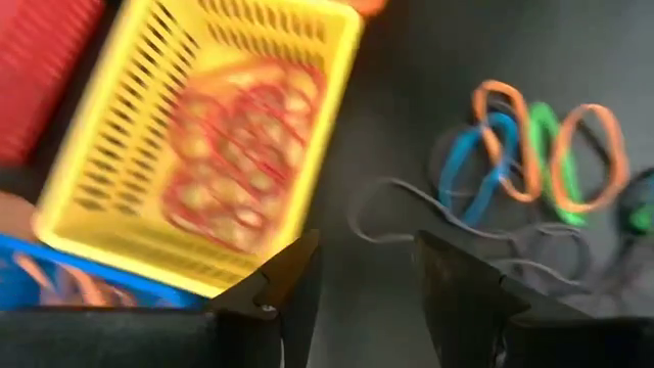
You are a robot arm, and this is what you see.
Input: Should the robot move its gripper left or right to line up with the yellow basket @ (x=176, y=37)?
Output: left
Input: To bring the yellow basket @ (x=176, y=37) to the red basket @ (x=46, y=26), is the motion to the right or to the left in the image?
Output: left
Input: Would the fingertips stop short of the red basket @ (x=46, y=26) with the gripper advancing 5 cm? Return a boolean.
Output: True
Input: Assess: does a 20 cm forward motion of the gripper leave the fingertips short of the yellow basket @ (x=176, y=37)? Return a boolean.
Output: False
